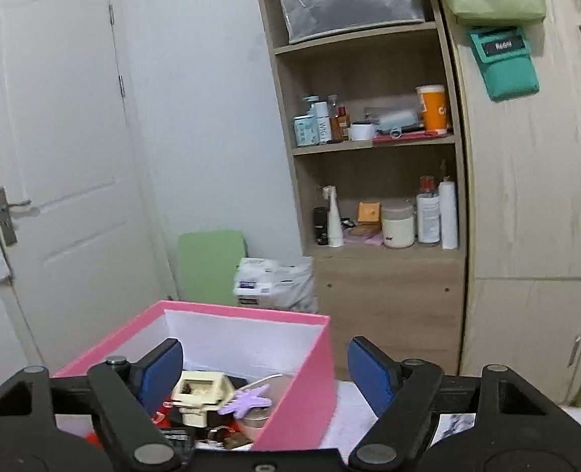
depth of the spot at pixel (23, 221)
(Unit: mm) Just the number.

1052

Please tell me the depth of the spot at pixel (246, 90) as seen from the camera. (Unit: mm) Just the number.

1359

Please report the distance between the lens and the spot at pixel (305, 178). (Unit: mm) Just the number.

1120

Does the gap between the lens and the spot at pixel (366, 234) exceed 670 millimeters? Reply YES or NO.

YES.

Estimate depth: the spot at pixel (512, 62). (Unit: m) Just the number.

0.670

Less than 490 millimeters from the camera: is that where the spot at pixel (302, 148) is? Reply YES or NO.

NO.

